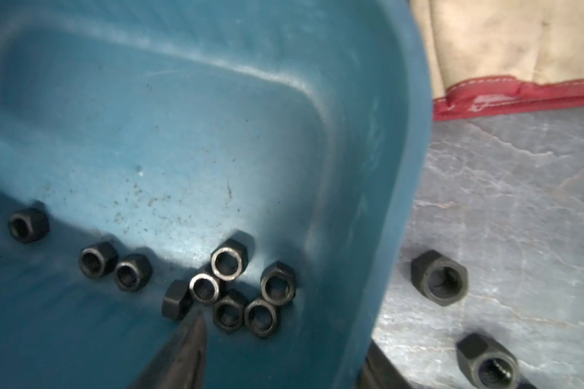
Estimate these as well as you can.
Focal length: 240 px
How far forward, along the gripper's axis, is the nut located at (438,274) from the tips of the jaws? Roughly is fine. 1 inch
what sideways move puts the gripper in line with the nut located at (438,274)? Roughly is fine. Right by 3 inches
